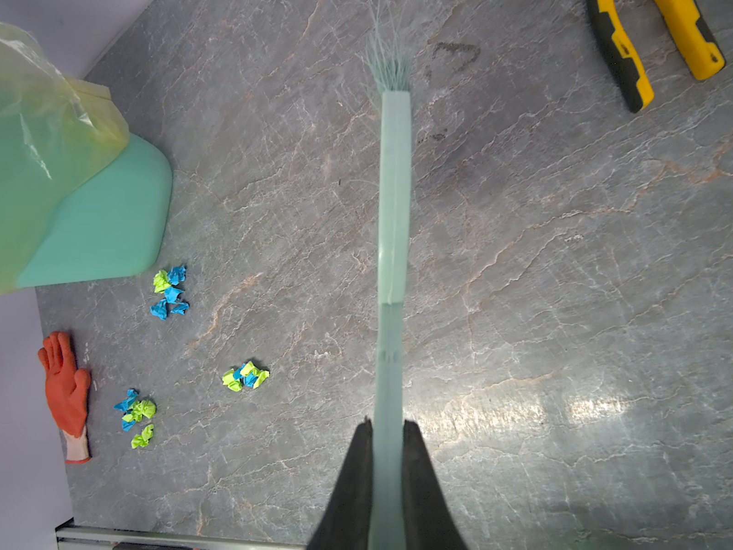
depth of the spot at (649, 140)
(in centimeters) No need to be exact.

about 21 cm

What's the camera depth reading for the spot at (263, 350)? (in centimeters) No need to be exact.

about 39 cm

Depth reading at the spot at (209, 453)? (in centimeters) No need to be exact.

about 44 cm

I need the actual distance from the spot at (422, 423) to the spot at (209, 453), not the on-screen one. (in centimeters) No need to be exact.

about 32 cm

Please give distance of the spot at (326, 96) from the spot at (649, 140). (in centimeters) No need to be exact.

about 29 cm

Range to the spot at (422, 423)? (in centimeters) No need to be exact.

about 30 cm

